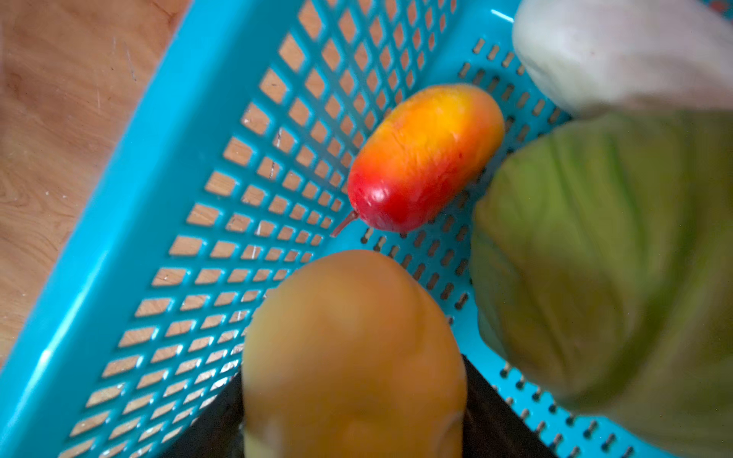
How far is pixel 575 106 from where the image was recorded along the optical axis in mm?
114

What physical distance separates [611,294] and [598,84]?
0.283 ft

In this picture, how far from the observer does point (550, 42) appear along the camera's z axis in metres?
0.108

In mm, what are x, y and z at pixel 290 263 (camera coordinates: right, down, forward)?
(-34, 20, 132)

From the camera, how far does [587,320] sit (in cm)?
6.7

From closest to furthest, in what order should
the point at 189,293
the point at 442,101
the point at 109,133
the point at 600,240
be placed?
the point at 600,240, the point at 189,293, the point at 442,101, the point at 109,133

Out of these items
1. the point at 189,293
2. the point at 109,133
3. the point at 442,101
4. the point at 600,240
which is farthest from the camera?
the point at 109,133

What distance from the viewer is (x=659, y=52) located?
0.092 m

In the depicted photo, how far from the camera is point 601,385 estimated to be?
2.70 inches

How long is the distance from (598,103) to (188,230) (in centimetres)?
16.0

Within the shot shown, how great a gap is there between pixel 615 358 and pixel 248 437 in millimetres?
93

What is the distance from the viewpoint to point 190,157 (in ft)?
0.218

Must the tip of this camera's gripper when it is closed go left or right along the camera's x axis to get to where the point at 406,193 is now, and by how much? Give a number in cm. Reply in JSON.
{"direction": "right", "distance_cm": 2.1}

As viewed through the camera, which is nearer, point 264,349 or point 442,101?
point 264,349

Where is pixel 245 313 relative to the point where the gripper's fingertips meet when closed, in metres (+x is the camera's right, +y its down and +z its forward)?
(-0.053, -0.009, 0.029)

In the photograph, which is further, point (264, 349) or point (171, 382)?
point (171, 382)

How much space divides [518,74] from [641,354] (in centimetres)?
13.7

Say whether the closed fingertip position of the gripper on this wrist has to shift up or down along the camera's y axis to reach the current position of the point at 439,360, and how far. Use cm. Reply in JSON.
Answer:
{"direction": "up", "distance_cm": 1.7}

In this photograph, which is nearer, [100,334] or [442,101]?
[100,334]

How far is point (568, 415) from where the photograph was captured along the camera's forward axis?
131mm

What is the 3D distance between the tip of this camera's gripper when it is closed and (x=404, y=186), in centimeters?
6.9

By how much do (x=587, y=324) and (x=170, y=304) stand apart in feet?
0.406

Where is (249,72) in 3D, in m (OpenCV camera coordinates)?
(-0.028, -0.037, 0.068)

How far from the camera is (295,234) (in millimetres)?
122

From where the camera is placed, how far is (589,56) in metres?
0.101

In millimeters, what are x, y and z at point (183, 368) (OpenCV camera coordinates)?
(-73, 58, 108)
